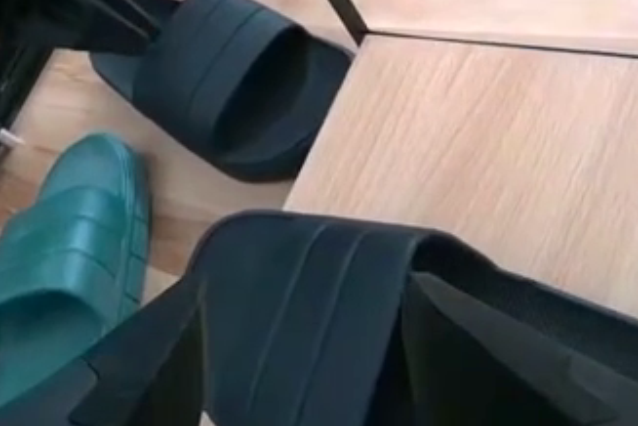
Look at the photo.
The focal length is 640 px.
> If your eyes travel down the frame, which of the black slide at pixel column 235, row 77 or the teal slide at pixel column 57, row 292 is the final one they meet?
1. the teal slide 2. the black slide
1
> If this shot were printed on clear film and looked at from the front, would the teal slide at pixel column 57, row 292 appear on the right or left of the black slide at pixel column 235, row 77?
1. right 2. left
2
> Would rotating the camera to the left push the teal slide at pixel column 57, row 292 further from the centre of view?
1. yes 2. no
2
